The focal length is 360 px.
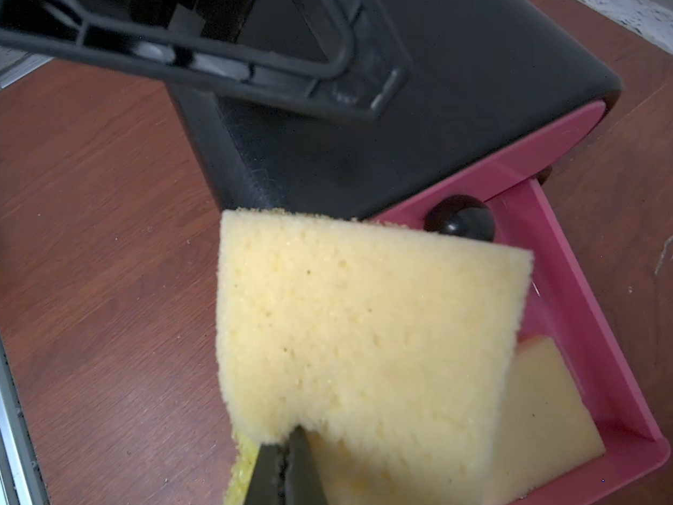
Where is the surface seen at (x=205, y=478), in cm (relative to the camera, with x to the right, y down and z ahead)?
(-10.1, 16.0, 26.7)

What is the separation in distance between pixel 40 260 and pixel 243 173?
30.9cm

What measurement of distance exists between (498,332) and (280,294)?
0.05m

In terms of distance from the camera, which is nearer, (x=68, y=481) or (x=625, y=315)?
(x=68, y=481)

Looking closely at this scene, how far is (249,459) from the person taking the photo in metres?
0.08

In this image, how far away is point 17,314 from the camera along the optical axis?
30.4cm

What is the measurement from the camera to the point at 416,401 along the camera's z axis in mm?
85

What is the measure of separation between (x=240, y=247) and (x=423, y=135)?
109mm

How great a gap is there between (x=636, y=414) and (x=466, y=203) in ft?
0.59

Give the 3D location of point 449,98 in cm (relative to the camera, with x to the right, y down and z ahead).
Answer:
(4.9, -6.5, 17.0)

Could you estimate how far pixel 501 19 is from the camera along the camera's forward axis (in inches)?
7.34

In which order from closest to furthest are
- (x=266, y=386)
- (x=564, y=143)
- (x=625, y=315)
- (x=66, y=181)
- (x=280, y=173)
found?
(x=266, y=386), (x=280, y=173), (x=564, y=143), (x=625, y=315), (x=66, y=181)

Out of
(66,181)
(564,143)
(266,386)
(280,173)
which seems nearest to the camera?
(266,386)

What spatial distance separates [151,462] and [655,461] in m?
0.33

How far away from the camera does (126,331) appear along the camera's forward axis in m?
0.30

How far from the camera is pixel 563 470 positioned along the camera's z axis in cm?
24.1

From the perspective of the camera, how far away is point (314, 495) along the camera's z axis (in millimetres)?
67

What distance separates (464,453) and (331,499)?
3.2cm

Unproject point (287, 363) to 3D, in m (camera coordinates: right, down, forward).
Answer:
(-0.012, 0.024, 0.083)

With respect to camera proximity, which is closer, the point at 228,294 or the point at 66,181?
the point at 228,294

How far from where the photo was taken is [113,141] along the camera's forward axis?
37.6cm

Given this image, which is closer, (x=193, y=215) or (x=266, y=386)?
(x=266, y=386)

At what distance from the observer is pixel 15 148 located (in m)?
0.37
